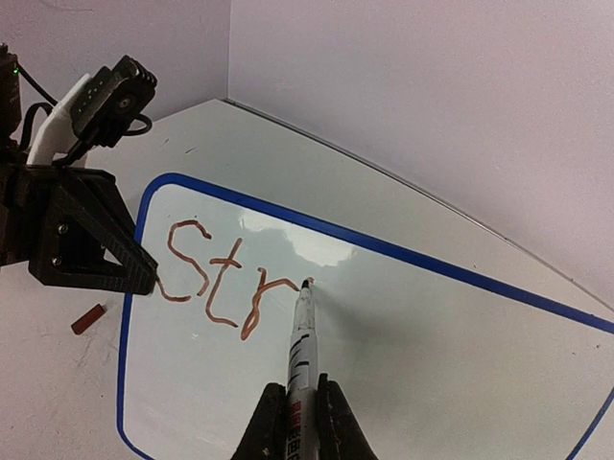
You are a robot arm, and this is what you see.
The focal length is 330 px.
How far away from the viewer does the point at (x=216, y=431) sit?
Approximately 17.2 cm

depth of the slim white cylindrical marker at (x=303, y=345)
Approximately 10.4 cm

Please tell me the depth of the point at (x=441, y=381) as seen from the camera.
Approximately 13.9 cm

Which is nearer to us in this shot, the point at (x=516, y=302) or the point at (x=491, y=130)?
The point at (x=516, y=302)

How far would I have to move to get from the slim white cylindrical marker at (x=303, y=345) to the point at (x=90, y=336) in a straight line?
Approximately 28.3 cm

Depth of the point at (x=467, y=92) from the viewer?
Approximately 43.7 cm

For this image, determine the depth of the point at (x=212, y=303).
Approximately 15.5 cm

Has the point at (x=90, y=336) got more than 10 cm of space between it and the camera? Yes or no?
Yes

